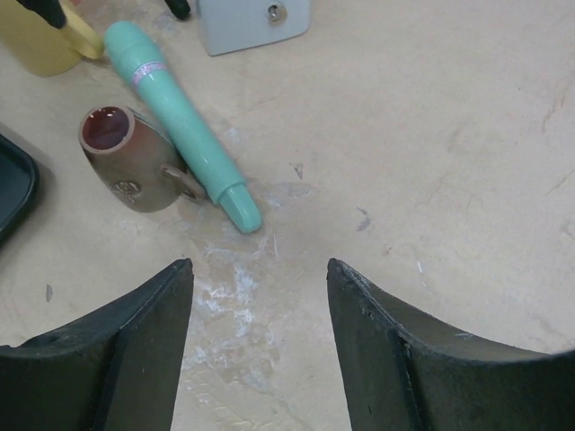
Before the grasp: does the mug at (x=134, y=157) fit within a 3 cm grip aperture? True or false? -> false
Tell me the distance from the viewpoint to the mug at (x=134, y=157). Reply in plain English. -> It's roughly 27.7 cm from the lens.
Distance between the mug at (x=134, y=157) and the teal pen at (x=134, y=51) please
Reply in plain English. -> Close to 12.7 cm.
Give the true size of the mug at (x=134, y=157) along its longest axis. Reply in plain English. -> Somewhere around 9.7 cm.
